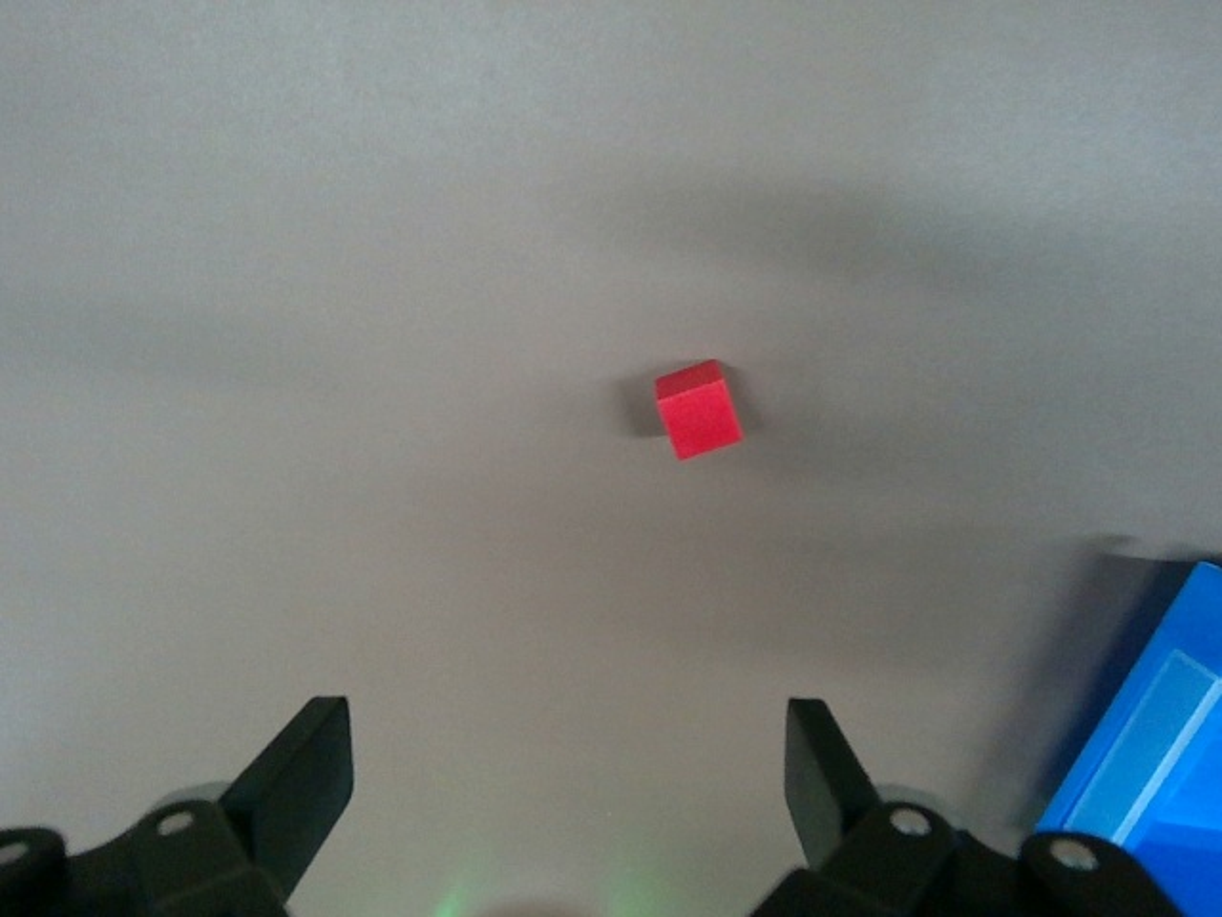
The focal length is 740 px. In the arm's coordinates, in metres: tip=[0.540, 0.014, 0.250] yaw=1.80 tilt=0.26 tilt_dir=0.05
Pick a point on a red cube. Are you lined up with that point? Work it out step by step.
Red cube: pixel (697, 409)
Where the gripper would land: (618, 425)
Offset right in the picture: about 0.040 m
Offset up in the picture: about 0.017 m
Picture right, in the arm's axes = (cos(yaw), sin(yaw)) = (cos(1.80), sin(1.80)) = (-0.227, 0.974)
Picture up, in the arm's axes = (-sin(yaw), cos(yaw)) = (-0.974, -0.227)
Move = offset right * picture right + offset up * picture up = 0.040 * (-0.227, 0.974) + 0.017 * (-0.974, -0.227) = (-0.026, 0.035) m
New position = tip + move = (0.540, 0.014) + (-0.026, 0.035) = (0.514, 0.049) m
Distance to move = sqrt((-0.026)^2 + 0.035^2) = 0.044 m
Lined up (within 0.02 m)? 0.044 >= 0.02, so no
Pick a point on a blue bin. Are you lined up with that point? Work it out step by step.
Blue bin: pixel (1165, 767)
Where the gripper would land: (618, 425)
Offset right in the picture: about 0.304 m
Offset up in the picture: about -0.187 m
Picture right, in the arm's axes = (cos(yaw), sin(yaw)) = (cos(1.80), sin(1.80)) = (-0.227, 0.974)
Picture up, in the arm's axes = (-sin(yaw), cos(yaw)) = (-0.974, -0.227)
Move = offset right * picture right + offset up * picture up = 0.304 * (-0.227, 0.974) + (-0.187) * (-0.974, -0.227) = (0.113, 0.339) m
New position = tip + move = (0.540, 0.014) + (0.113, 0.339) = (0.653, 0.353) m
Distance to move = sqrt(0.113^2 + 0.339^2) = 0.357 m
Lined up (within 0.02 m)? 0.357 >= 0.02, so no
